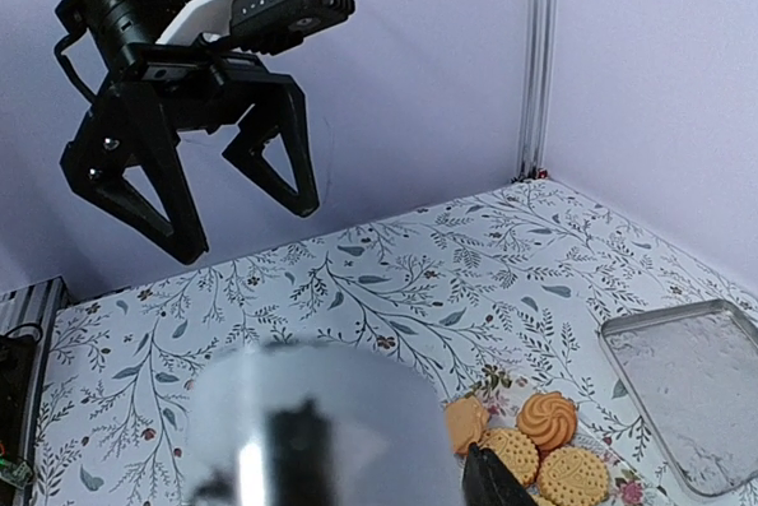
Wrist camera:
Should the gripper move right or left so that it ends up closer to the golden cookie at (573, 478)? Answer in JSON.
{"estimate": "right"}
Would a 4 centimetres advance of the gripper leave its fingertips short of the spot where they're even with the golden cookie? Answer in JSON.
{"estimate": true}
